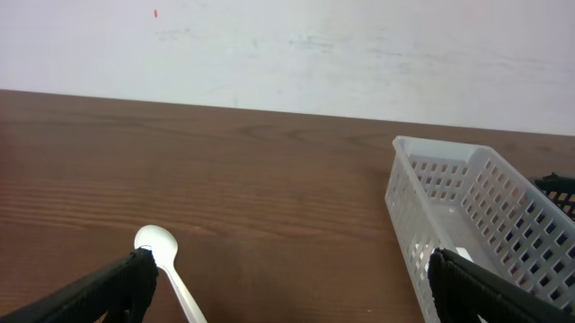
<question>With the least rotation, the arm should get the spoon at column 154, row 239 off the edge of the image. Should the camera yaw left or right?</question>
<answer>right</answer>
<question>Which edge of the photo, right or left, is the white basket at column 468, row 207 nearer to?</question>
<answer>right</answer>
